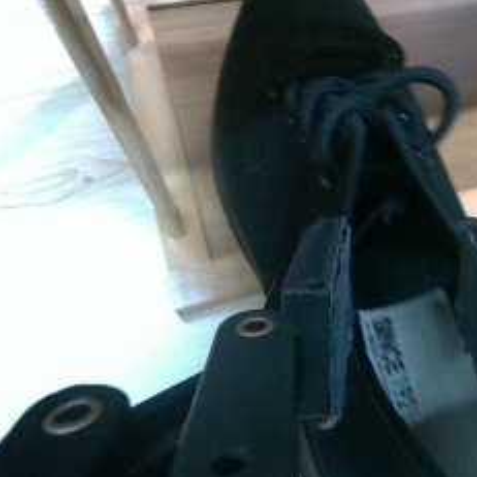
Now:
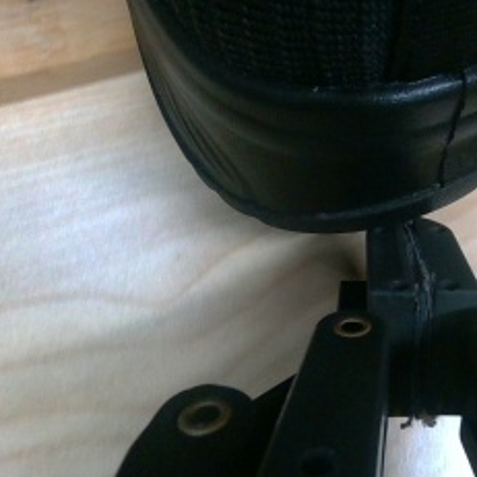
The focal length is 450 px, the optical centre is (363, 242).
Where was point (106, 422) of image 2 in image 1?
out of view
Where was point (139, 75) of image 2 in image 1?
[263, 294]
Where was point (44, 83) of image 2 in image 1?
[214, 303]
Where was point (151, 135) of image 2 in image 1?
hidden
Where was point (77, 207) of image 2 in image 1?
hidden
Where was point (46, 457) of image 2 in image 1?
out of view
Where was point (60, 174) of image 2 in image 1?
hidden
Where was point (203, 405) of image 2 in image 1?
on the gripper
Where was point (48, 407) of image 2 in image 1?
out of view
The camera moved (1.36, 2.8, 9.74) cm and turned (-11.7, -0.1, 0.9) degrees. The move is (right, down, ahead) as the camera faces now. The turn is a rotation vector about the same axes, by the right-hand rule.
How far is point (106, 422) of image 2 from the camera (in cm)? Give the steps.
Same point in image 1: out of view, so can't triangulate
Depth by eye ≈ 10.2 cm
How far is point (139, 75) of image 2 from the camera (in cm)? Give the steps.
Same point in image 1: (263, 294)
Lens distortion: small
With the camera's turn undone = (263, 294) rotated by (11.7, 0.1, -0.9) degrees = (264, 203)
Shift in y = 203 - 75 = 128 px
Pixels from centre = 203 - 242 = -39 px
Depth = (focal length · move down - pixels from centre · move ahead) / shift = (450 · 2.8 - (-39) · 9.74) / 128 = (1260 - (-379.86)) / 128 = 1639.86 / 128 = 12.8 cm
